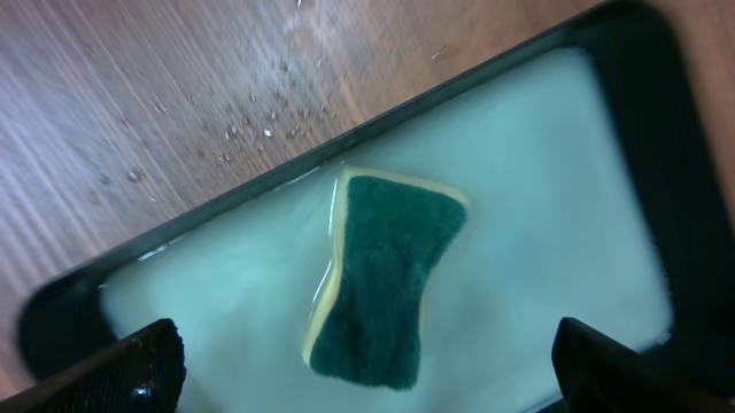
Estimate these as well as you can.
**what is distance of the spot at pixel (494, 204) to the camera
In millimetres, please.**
183 mm

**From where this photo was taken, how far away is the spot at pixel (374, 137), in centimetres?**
17.2 cm

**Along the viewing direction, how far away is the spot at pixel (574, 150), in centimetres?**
18.3 cm

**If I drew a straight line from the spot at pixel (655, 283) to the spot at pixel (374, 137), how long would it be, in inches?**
6.7 in

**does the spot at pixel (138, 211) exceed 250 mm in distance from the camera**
No

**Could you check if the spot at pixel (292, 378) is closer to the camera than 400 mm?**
Yes

